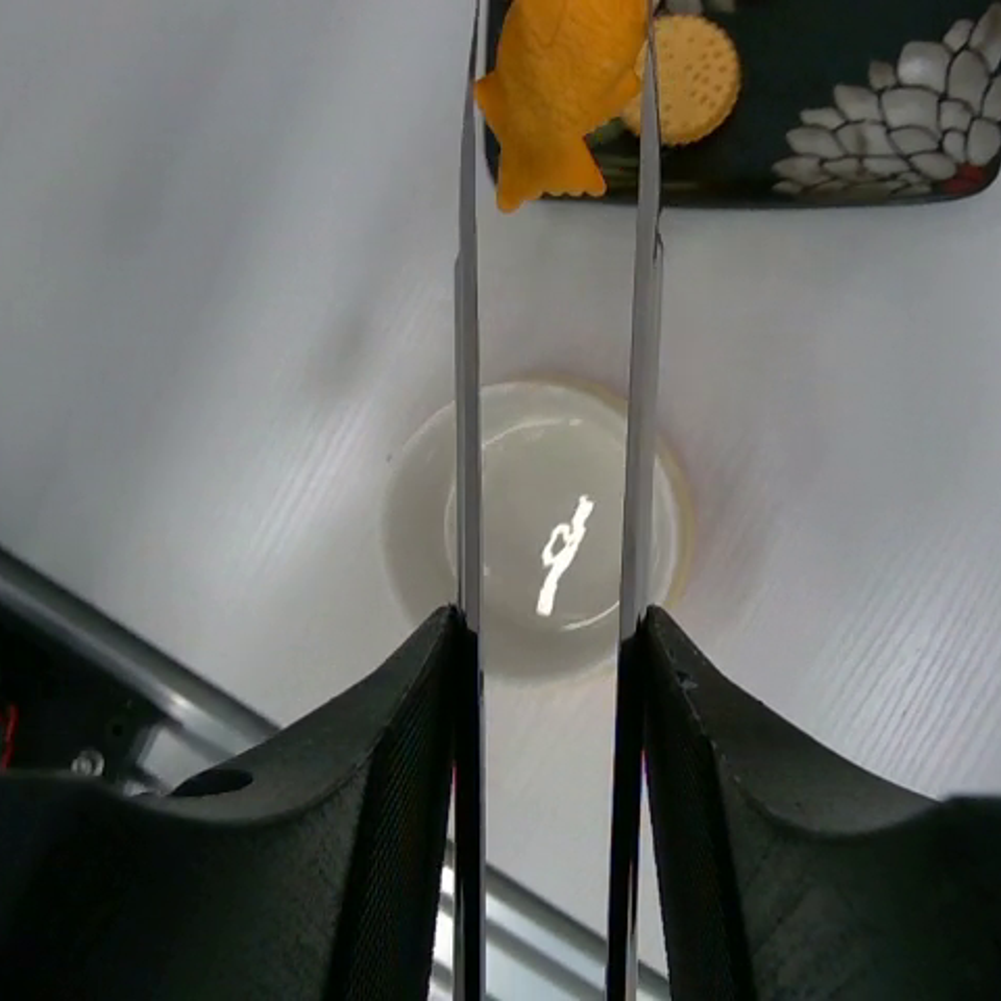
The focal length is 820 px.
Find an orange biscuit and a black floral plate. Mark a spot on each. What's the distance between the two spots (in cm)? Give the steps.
Orange biscuit: pixel (697, 53), depth ≈ 30.7 cm
Black floral plate: pixel (872, 99), depth ≈ 30.5 cm
Offset across the image ≈ 6.8 cm
Depth offset = 30.7 - 30.5 = 0.2 cm
Total distance = sqrt(offset across the image^2 + depth offset^2) = sqrt(6.8^2 + 0.2^2) = 6.8 cm
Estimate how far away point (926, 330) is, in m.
0.313
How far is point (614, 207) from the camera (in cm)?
33.3
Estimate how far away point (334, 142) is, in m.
0.353
